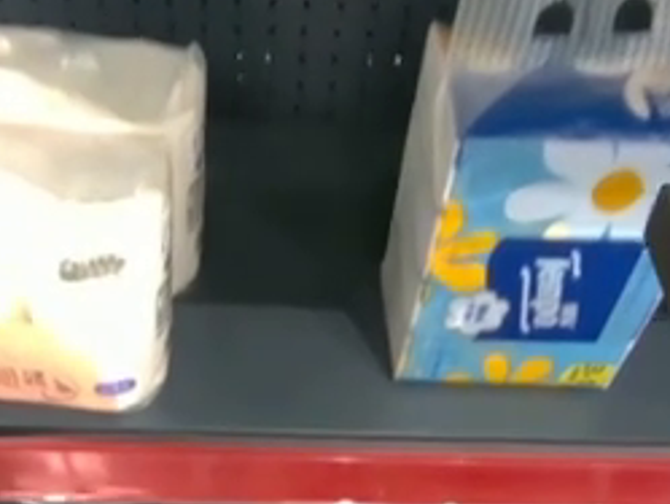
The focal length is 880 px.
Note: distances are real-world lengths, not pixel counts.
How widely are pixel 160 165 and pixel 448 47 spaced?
15.6 cm

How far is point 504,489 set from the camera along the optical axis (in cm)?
54.6

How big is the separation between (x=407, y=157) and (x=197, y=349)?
177 millimetres

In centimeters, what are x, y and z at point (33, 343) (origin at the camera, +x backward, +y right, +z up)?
(-47.3, -16.5, -5.0)

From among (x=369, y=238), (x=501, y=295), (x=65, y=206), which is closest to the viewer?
(x=65, y=206)

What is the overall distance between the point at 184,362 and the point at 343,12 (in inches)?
10.84

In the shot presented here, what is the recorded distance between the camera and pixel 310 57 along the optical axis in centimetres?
66.6

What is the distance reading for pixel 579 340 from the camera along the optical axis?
0.533 m

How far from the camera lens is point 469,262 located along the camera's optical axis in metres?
0.474

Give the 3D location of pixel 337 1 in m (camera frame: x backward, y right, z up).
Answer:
(-0.633, 0.001, 0.178)

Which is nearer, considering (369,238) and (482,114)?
(482,114)

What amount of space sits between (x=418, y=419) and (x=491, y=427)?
0.144ft

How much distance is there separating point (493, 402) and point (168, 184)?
250mm

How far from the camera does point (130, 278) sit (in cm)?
44.4

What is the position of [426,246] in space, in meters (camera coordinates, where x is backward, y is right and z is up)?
(-0.479, 0.048, 0.003)

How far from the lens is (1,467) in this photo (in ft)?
1.658

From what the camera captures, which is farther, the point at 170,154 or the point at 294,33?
the point at 294,33

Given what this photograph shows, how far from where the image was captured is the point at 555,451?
547 mm

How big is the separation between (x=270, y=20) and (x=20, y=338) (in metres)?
0.301

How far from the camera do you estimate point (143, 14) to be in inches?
24.84

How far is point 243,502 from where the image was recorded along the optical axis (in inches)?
20.81

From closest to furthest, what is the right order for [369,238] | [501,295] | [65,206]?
[65,206]
[501,295]
[369,238]
